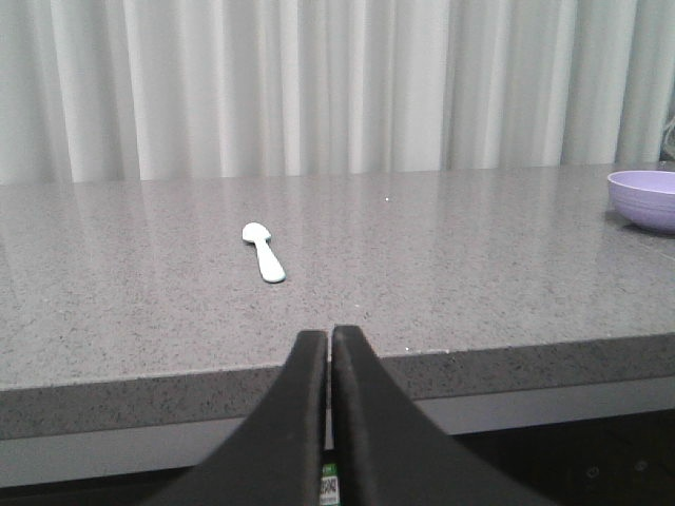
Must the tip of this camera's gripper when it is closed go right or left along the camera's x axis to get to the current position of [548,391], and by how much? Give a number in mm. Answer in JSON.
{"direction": "right", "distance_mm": 174}

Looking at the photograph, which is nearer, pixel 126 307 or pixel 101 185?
pixel 126 307

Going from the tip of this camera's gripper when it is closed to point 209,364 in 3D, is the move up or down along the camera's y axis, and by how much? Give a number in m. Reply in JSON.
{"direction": "down", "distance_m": 0.063}

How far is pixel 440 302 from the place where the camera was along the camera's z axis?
45.3cm

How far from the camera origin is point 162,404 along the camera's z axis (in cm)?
35.9

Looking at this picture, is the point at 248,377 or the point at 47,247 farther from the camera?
the point at 47,247

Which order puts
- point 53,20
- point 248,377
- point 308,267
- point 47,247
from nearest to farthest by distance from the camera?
1. point 248,377
2. point 308,267
3. point 47,247
4. point 53,20

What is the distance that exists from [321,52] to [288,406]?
0.93m

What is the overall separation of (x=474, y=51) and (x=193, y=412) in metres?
0.85

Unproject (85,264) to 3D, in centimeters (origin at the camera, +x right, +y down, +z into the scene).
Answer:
(-25.0, 3.5, 54.6)

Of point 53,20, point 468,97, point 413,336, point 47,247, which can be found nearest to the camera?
point 413,336

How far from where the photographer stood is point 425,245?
59.2 cm

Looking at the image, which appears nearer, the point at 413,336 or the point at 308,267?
the point at 413,336

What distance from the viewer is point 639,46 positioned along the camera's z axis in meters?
1.04

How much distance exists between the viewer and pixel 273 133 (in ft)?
3.22

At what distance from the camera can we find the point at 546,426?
16.94 inches

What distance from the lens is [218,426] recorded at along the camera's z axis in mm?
378

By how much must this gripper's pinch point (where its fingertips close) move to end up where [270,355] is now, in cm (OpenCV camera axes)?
(-4.0, 6.0, 25.3)

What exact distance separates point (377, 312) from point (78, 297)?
0.27m

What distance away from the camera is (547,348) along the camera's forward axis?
15.37 inches

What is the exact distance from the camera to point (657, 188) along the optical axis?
2.241 feet

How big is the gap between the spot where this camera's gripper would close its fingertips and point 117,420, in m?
0.29

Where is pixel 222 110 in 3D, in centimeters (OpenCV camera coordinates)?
(-18.5, -21.2, 92.5)

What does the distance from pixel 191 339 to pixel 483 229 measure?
397 millimetres

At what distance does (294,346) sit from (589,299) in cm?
42.6

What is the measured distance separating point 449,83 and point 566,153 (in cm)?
30.8

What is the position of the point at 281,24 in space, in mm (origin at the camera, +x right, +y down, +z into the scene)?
(-79, -356, 909)
